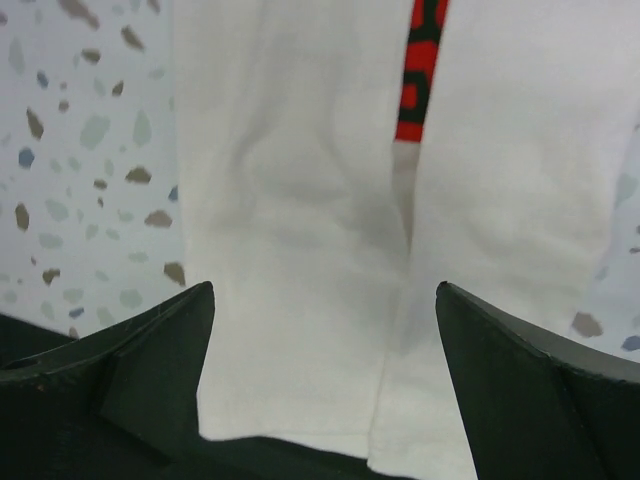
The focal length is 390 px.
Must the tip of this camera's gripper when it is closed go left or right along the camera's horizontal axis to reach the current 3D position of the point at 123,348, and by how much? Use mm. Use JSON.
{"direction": "left", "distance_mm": 43}

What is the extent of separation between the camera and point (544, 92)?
0.192 meters

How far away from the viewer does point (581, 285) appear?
0.702ft

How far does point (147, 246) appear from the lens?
0.885 ft

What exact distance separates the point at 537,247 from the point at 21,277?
366 mm

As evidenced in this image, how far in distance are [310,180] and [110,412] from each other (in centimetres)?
17.2

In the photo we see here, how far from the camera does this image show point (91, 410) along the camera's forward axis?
0.072 metres

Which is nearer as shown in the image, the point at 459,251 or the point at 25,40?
the point at 459,251

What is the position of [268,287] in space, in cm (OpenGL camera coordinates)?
(-3.9, -2.7, -25.8)

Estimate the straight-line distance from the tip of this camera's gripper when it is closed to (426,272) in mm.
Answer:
101

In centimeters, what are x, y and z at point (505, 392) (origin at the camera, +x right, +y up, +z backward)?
(4.2, -3.4, -9.2)

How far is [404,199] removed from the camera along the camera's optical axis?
0.222 metres

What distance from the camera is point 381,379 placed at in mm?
258

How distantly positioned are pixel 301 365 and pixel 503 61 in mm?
216

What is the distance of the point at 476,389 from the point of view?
109mm

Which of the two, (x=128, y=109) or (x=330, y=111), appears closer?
(x=330, y=111)

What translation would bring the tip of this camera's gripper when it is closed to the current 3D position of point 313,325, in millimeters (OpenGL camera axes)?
(-8, -34, -109)

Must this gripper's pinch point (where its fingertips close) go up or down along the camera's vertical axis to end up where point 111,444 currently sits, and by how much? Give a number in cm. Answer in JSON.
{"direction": "down", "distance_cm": 2.2}

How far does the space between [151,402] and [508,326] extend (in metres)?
0.091

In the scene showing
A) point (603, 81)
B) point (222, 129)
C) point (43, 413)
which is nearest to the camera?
point (43, 413)

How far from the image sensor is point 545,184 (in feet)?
0.669

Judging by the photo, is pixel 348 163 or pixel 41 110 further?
pixel 41 110

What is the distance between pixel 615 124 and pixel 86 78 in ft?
0.987

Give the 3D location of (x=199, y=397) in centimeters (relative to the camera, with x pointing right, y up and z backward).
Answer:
(-9.5, -11.2, -29.0)

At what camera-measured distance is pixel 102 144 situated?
25.5 cm

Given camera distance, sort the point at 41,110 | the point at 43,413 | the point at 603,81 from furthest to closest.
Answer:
the point at 41,110
the point at 603,81
the point at 43,413

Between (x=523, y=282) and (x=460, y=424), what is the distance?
0.104 metres
